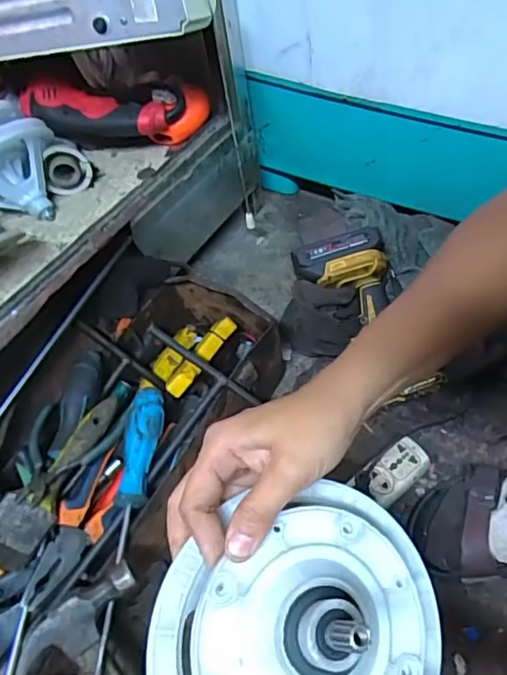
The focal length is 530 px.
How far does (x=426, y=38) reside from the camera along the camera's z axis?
0.548 meters

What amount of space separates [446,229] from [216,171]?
1.088ft

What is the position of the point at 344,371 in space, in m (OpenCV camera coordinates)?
(0.059, 0.020, 0.332)

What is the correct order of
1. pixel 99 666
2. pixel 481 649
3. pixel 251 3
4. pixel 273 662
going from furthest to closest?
pixel 251 3 > pixel 481 649 > pixel 99 666 > pixel 273 662

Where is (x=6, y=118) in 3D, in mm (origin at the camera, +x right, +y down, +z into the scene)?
(-269, -248, 626)

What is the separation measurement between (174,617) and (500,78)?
0.578 meters

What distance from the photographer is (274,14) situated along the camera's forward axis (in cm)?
61.4

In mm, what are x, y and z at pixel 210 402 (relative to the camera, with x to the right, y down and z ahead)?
(-38, 62, 555)

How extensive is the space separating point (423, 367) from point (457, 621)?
0.326 metres

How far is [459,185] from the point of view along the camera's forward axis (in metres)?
0.677

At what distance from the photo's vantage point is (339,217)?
777mm

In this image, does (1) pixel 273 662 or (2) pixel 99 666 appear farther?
(2) pixel 99 666

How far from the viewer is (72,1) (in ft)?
1.752

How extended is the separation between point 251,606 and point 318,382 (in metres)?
0.123

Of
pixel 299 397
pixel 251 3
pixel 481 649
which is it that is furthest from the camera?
pixel 251 3

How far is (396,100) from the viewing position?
616mm

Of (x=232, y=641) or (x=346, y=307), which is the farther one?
(x=346, y=307)

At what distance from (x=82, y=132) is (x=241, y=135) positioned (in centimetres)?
20.6

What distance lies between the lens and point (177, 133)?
2.298 ft

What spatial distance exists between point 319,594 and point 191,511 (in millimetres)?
82

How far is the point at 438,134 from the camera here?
62.7 centimetres

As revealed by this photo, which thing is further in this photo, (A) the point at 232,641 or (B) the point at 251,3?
(B) the point at 251,3

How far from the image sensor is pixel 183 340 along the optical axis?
26.85 inches
